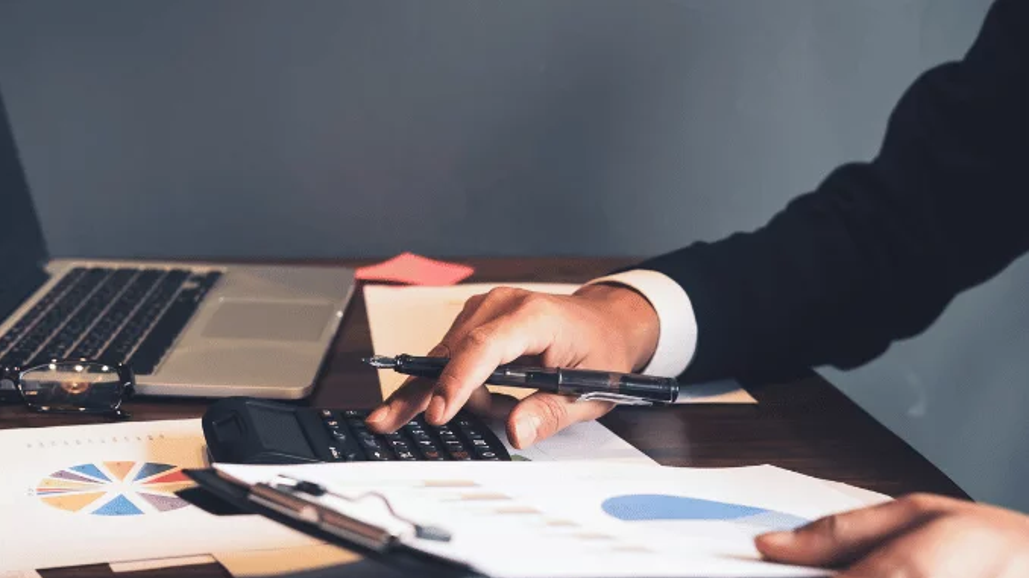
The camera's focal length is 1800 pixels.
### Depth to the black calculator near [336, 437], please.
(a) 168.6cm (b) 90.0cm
(b)

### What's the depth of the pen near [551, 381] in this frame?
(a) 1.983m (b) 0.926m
(b)

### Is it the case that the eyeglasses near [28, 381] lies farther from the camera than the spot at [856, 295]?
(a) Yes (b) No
(b)

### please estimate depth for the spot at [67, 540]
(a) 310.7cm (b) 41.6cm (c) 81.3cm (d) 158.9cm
(c)

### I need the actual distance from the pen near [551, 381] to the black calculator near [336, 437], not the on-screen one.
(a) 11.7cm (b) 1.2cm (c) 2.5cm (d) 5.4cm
(a)

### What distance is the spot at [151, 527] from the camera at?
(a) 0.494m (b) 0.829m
(b)

